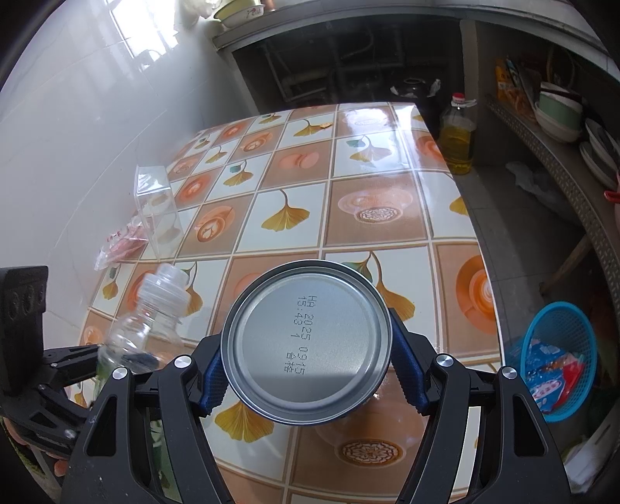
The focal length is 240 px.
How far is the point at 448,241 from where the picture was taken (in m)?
0.175

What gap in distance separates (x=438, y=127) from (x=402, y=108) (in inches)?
29.43

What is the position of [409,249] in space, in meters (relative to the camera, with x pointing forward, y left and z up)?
(0.183, -0.075, 0.005)

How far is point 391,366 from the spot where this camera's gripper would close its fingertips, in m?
0.060

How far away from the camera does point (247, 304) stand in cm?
8.9

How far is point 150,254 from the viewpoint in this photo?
28.6cm

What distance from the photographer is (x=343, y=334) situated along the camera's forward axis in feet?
0.252

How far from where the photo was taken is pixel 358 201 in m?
0.229

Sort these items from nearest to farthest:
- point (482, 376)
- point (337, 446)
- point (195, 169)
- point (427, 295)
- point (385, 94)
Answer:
point (482, 376) < point (337, 446) < point (427, 295) < point (195, 169) < point (385, 94)

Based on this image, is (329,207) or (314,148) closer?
(329,207)

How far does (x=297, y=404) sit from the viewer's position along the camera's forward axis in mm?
67

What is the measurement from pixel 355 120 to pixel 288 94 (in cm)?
123.6

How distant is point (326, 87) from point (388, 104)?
1.096 meters

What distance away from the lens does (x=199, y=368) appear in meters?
0.071

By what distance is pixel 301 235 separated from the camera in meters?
0.224

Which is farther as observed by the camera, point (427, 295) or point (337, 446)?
point (427, 295)

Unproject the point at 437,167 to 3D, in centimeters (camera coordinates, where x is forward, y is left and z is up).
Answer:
(22.7, -13.4, 9.6)

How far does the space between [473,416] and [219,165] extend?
45.8 centimetres

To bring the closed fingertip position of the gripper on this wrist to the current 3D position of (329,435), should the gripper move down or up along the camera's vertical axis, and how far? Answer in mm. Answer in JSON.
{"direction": "down", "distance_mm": 79}

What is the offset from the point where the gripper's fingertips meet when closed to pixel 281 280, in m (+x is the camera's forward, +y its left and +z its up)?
(-0.037, 0.015, 0.026)

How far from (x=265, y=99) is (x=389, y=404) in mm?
1338

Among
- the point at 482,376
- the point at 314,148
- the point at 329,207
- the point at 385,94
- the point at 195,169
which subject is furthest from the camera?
the point at 385,94

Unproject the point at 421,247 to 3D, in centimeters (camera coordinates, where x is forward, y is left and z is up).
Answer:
(18.0, -8.5, 0.6)

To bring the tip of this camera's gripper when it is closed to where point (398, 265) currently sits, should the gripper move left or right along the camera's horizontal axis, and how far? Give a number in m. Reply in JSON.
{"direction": "right", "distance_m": 0.063}

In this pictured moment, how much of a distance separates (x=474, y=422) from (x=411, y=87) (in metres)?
1.145

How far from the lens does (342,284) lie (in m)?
0.087

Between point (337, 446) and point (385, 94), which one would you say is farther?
point (385, 94)
